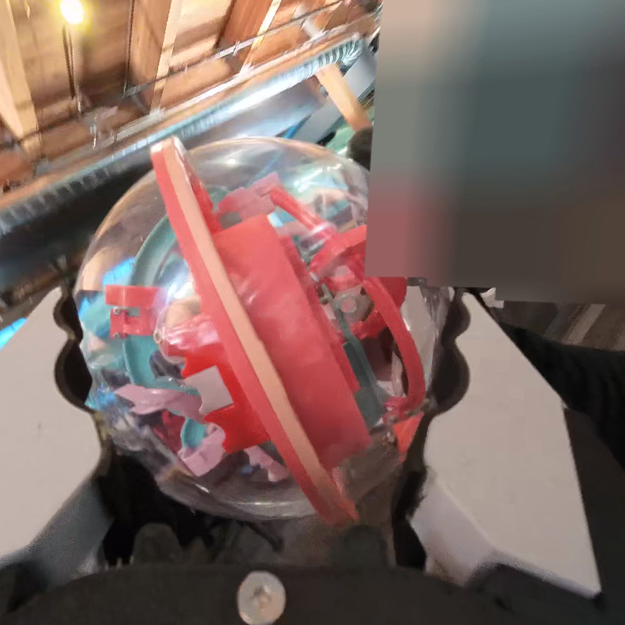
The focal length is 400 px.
closest between the spot at <61, 26> and the spot at <404, 434>	the spot at <404, 434>
the spot at <76, 152> depth value	3.61 metres
the spot at <301, 320> camera range	0.10 metres
closer one (the spot at <280, 50>, the spot at <120, 248>)	the spot at <120, 248>
the spot at <284, 199> distance to camera	0.12 metres
distance from the spot at <404, 434> to the spot at <284, 199>	0.08 metres
real distance the spot at <61, 26> to the spot at <280, 50>	2.88 metres
